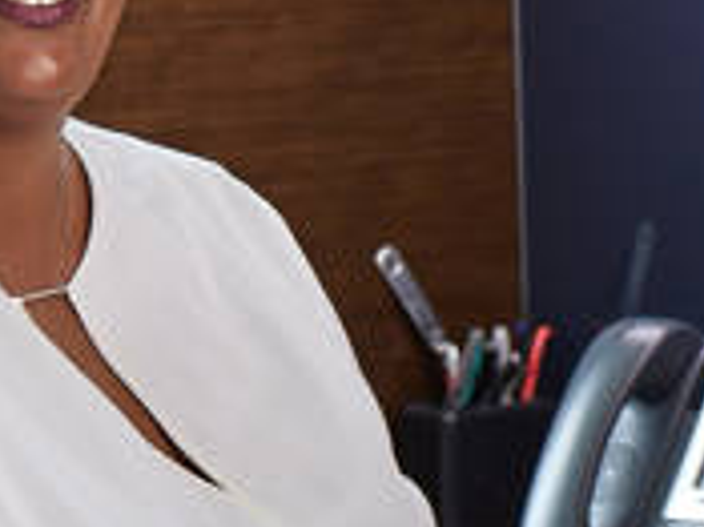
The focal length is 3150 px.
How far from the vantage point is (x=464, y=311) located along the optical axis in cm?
273

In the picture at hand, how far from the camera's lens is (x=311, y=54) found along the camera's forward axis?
2.63m

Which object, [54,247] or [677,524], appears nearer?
[54,247]

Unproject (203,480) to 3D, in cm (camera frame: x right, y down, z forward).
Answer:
(-9, 12, 180)

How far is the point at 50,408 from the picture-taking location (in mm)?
1742

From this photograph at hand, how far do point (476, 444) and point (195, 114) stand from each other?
35 centimetres

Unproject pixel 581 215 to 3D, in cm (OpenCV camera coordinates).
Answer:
(20, -4, 273)

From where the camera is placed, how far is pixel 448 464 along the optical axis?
2562 mm

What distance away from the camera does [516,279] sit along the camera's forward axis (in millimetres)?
2762

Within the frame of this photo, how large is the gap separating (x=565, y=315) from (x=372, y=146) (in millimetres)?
235

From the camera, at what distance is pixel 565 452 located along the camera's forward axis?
226cm

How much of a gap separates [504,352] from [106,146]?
2.45ft

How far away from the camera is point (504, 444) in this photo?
260cm

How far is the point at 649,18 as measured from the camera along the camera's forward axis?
106 inches

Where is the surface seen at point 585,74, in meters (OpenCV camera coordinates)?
(0.20, -0.16, 2.73)

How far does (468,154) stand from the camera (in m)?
2.73

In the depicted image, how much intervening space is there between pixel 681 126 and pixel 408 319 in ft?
0.93

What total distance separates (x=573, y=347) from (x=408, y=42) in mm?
304

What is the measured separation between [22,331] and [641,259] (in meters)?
1.03
